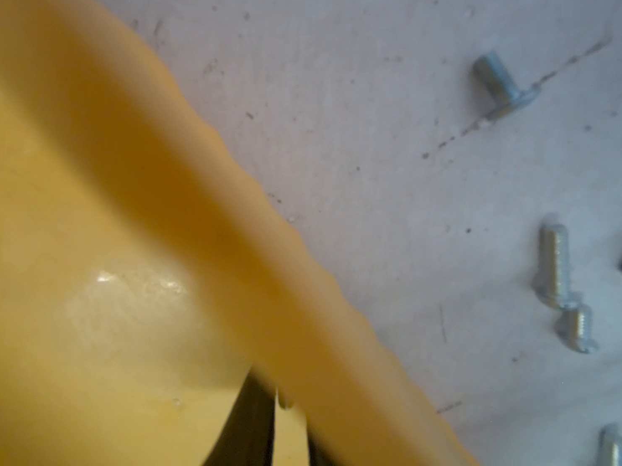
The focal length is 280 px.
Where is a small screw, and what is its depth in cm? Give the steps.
Location: (572, 327)
Edge pixels: (557, 333), (591, 327)
Span in the image = √((591 − 557)² + (333 − 327)²) = 35 px
True span ≈ 1.1 cm
Distance = focal length × true span ÷ span in the image = 280 × 1.1 ÷ 35 = 8.8 cm
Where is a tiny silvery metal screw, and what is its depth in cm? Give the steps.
Location: (511, 98)
Edge pixels: (488, 52), (515, 109)
Span in the image = √((515 − 488)² + (109 − 52)²) = 63 px
True span ≈ 1.7 cm
Distance = focal length × true span ÷ span in the image = 280 × 1.7 ÷ 63 = 7.6 cm
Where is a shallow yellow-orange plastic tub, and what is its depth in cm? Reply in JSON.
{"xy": [100, 269], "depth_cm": 8.7}
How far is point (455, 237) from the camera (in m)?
0.09
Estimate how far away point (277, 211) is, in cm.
8.6
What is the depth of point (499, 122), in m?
0.08
